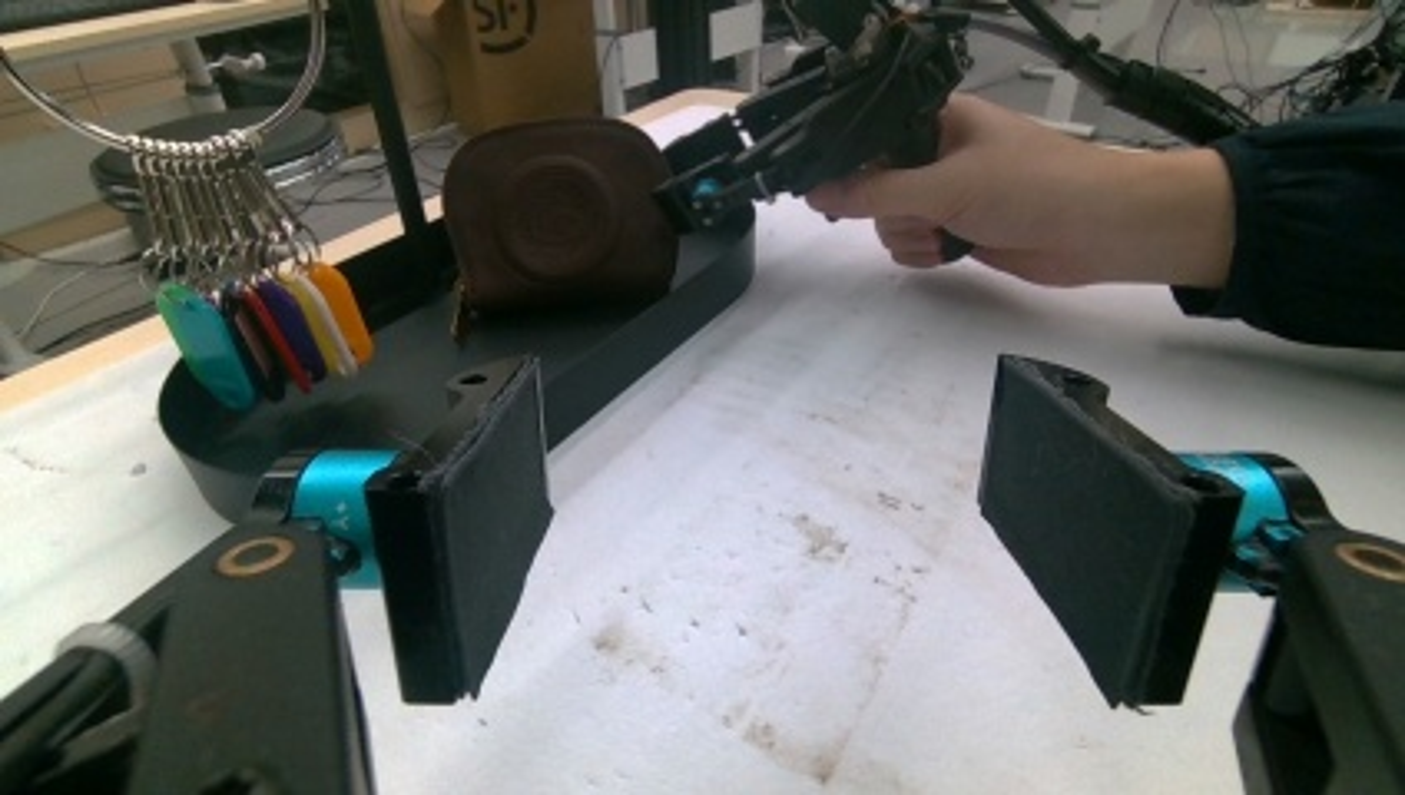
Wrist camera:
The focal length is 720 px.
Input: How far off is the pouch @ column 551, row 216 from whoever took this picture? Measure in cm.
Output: 32.3cm
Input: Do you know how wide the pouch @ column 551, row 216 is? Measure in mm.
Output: 96mm
